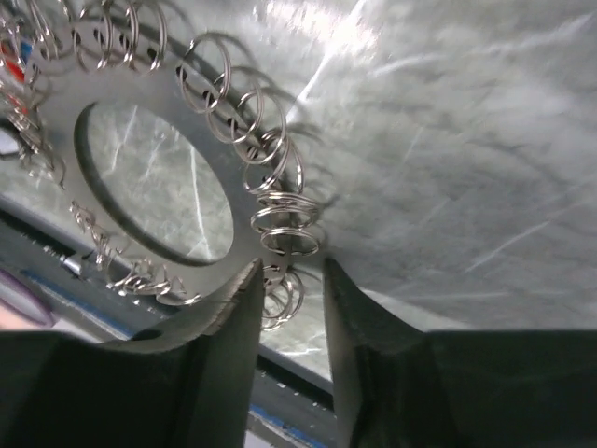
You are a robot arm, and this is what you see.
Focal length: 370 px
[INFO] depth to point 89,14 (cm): 12.5
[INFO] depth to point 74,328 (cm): 36.0
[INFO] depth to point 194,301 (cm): 21.2
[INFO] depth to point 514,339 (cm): 3.3
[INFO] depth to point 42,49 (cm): 14.0
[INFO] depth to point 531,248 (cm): 10.8
